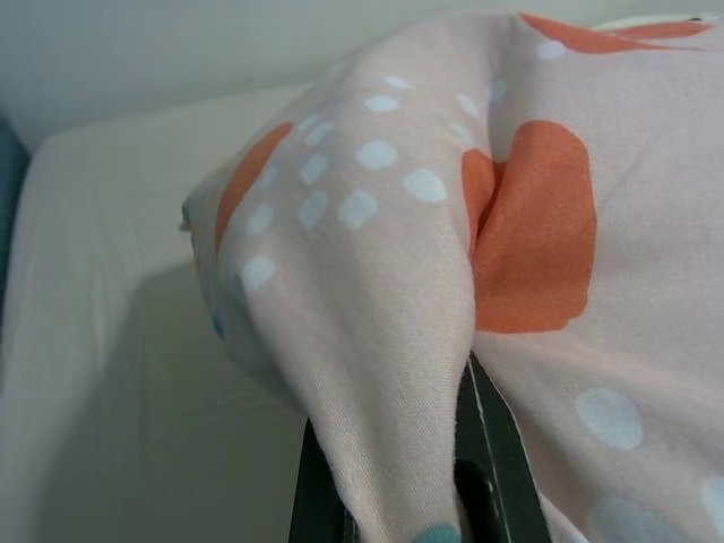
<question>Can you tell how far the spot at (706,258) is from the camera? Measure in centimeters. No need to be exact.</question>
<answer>10</answer>
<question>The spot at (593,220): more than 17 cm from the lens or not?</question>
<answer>nope</answer>
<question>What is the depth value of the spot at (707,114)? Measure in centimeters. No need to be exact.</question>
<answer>11</answer>
